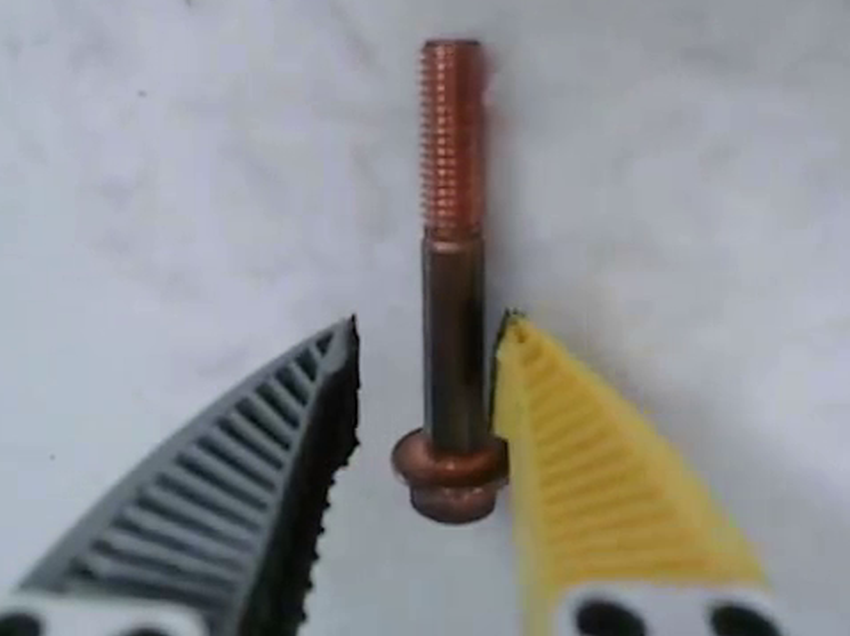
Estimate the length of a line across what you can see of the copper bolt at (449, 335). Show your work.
Physical size: about 7.5 cm
Edge pixels: (449, 39), (449, 521)
Size in pixels = 521 - 39 = 482 px
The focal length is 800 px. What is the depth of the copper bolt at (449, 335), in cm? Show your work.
Distance from the camera = focal length * physical size / size in pixels = 800 * 7.5 / 482 = 12.4 cm
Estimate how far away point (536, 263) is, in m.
0.126
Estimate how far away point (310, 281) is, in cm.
14.8
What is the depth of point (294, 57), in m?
0.135
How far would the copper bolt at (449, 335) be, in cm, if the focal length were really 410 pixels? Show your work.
Distance from the camera = focal length * physical size / size in pixels = 410 * 7.5 / 482 = 6.4 cm
